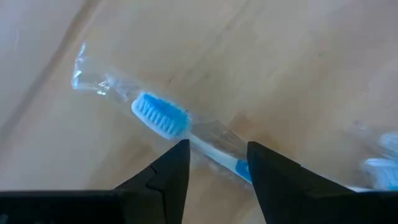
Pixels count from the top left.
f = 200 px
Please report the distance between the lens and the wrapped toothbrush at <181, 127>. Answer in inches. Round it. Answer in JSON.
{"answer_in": 4}
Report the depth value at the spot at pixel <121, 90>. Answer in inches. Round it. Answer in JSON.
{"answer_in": 5}
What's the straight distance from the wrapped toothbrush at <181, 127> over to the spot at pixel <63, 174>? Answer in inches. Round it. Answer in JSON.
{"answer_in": 3}
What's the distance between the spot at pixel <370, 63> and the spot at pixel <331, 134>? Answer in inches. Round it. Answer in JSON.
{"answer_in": 2}
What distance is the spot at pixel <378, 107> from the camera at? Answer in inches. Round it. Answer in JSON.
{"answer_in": 5}
